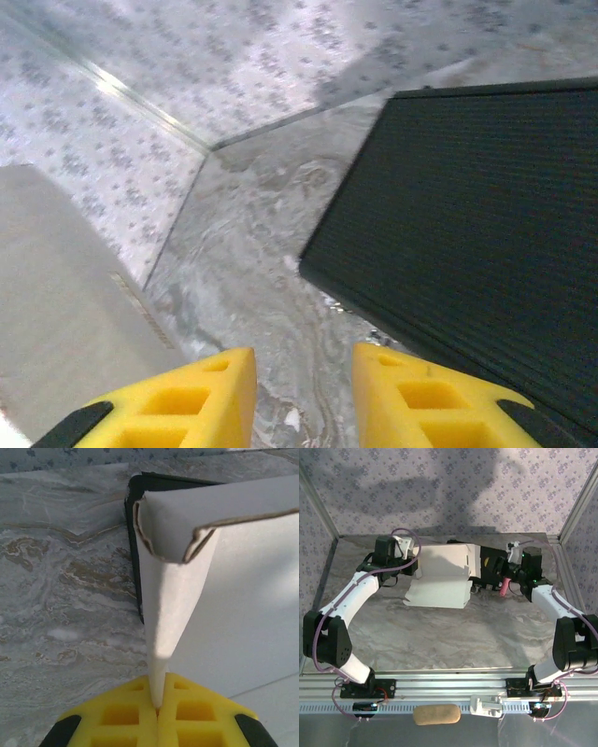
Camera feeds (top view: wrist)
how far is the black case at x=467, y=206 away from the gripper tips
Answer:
0.192m
